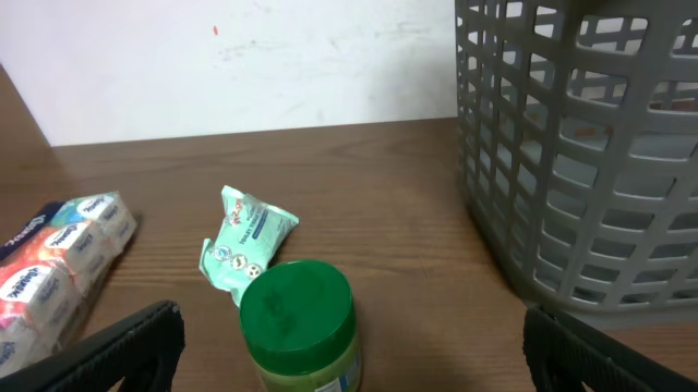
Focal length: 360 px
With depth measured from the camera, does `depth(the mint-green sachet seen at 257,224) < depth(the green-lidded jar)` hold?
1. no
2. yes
1

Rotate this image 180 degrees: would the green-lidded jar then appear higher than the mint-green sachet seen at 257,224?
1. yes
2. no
1

